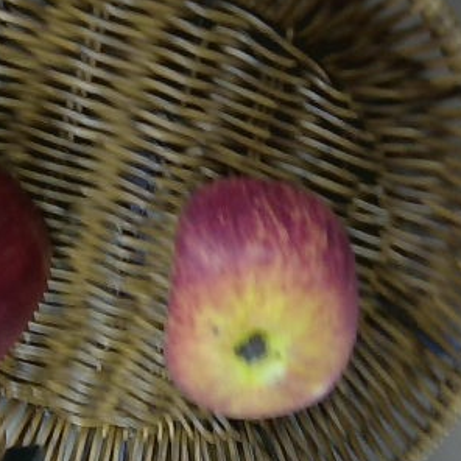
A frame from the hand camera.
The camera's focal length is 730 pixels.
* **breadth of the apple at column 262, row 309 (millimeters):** 56
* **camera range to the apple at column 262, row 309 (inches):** 8.4
